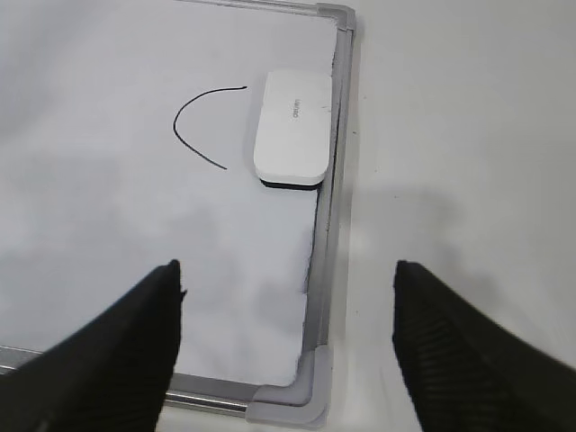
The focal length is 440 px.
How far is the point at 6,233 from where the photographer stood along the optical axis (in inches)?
13.62

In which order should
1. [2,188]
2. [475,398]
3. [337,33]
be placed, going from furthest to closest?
[337,33]
[2,188]
[475,398]

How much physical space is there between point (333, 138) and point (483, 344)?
34.5 cm

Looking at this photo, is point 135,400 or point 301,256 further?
point 301,256

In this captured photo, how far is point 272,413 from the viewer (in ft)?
0.887

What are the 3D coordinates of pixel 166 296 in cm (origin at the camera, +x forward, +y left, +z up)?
(10.5, 2.9, -2.3)

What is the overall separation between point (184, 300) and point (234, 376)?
0.066 metres

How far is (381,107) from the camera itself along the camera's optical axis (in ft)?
1.477

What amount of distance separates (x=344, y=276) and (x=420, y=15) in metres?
0.370

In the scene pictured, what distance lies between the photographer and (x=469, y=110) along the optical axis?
453mm

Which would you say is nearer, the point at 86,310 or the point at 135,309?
the point at 135,309

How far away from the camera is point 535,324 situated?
12.79 inches

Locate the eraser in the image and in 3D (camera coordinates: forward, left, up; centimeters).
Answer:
(292, 128), at (38.8, -0.2, 6.2)

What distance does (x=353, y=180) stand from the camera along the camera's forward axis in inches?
15.57

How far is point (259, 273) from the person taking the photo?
13.07 inches

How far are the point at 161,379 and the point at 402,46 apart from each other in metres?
0.488

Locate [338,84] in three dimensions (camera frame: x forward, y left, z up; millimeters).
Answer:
(462, -51, 120)

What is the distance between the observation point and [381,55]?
1.637ft
